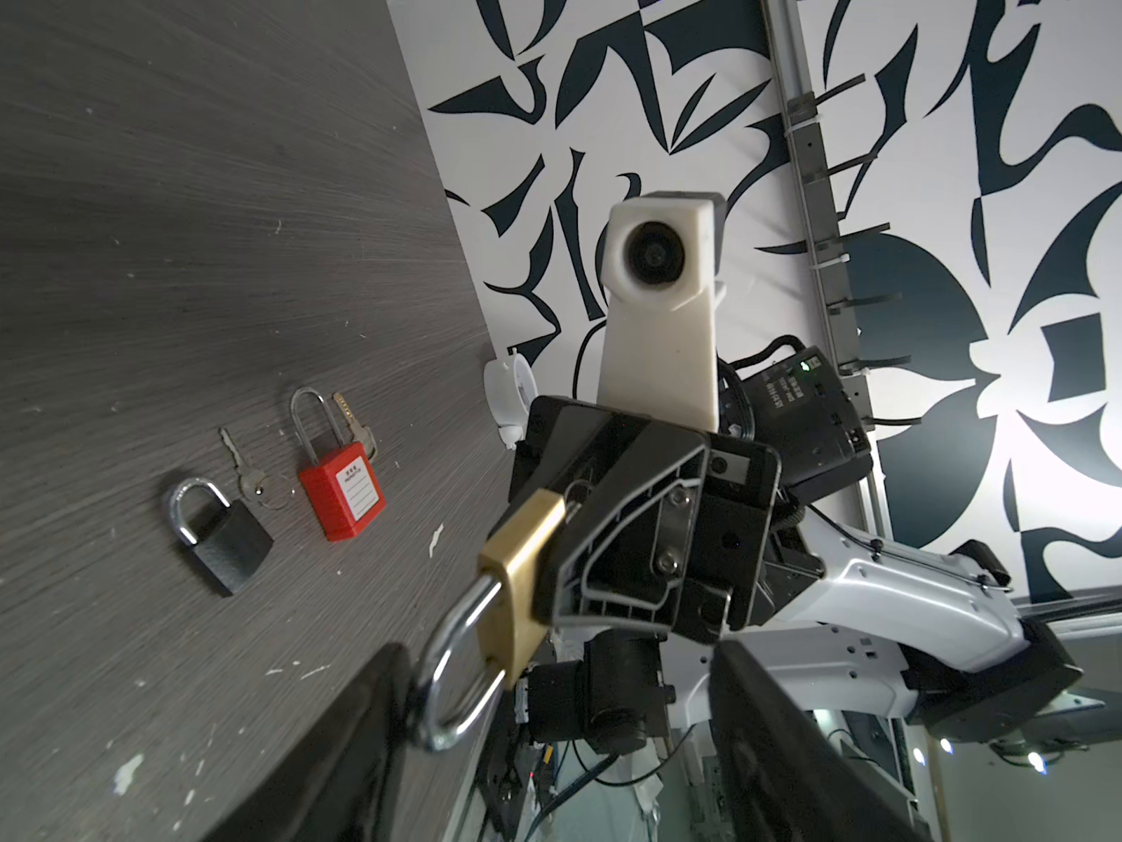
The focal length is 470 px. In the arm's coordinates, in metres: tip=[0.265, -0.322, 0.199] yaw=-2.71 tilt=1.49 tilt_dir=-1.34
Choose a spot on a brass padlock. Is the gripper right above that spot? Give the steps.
Brass padlock: pixel (519, 576)
Where the gripper would land: (479, 689)
Error right in the picture ≈ -0.012 m, ignoring height (the point only appears right of the landing spot because of the viewpoint)
Error up in the picture ≈ 0.014 m
Picture right, in the arm's axes = (cos(yaw), sin(yaw)) = (cos(-2.71), sin(-2.71)) = (-0.908, -0.418)
Picture up, in the arm's axes = (-sin(yaw), cos(yaw)) = (0.418, -0.908)
Move = error right × picture right + error up × picture up = -0.012 × (-0.908, -0.418) + 0.014 × (0.418, -0.908) = (0.017, -0.008) m
Goal = tip + move = (0.265, -0.322) + (0.017, -0.008) = (0.282, -0.330) m
Distance to move = √(0.017² + (-0.008)²) = 0.019 m
Lined up (within 0.02 m)? 0.019 < 0.02, so yes
